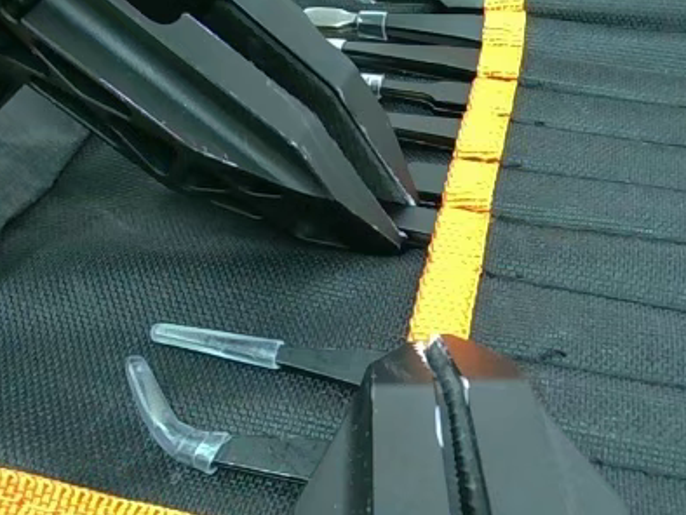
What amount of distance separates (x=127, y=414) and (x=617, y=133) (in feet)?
0.364

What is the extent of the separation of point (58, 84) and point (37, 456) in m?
0.062

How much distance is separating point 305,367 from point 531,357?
3.7 centimetres

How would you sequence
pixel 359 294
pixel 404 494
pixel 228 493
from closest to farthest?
pixel 404 494 → pixel 228 493 → pixel 359 294

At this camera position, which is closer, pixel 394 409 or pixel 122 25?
pixel 394 409

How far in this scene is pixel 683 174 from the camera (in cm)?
13.3

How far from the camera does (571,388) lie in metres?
0.104

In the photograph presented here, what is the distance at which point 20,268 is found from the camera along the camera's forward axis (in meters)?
0.129

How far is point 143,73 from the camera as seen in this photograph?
4.46 inches

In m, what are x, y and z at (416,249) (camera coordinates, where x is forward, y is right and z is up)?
(0.125, 0.014, 0.001)

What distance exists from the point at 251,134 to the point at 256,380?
41 millimetres

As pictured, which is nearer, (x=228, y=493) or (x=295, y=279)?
(x=228, y=493)

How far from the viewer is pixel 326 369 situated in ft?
0.365

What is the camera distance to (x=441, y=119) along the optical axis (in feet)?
0.487

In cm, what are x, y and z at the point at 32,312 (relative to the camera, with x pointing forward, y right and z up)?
(12.1, -5.5, -1.0)

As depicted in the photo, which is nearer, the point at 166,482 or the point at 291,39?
the point at 166,482

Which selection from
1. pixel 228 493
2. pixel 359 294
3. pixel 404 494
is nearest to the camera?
pixel 404 494

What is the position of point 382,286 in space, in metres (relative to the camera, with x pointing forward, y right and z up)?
(0.122, 0.007, -0.005)

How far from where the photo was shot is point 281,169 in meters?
0.116

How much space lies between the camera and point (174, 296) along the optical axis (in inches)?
4.69

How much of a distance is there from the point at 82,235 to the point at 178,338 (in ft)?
0.115

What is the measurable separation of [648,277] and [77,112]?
10.5cm

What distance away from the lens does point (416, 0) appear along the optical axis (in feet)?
0.597
